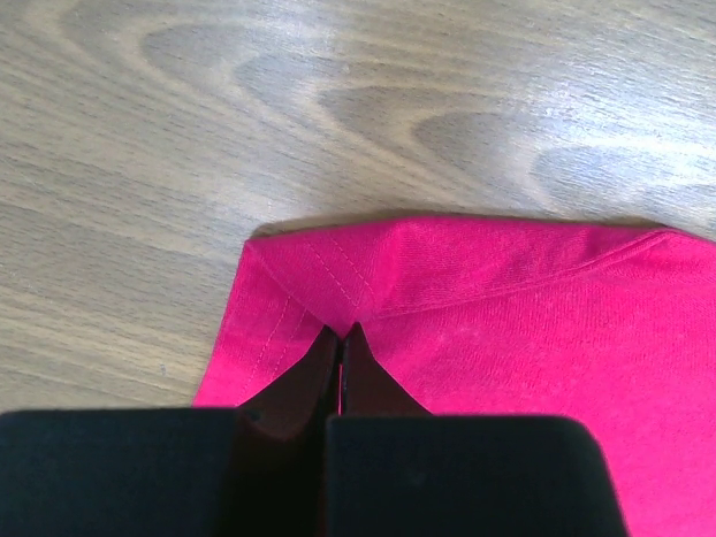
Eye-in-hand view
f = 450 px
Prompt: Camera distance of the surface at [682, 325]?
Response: 0.144 metres.

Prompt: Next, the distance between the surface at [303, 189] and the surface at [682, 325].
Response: Around 0.129 metres, point to point.

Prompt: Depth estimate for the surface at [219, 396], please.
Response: Roughly 0.168 metres.

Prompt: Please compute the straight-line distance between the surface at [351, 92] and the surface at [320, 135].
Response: I'd say 0.014 metres.

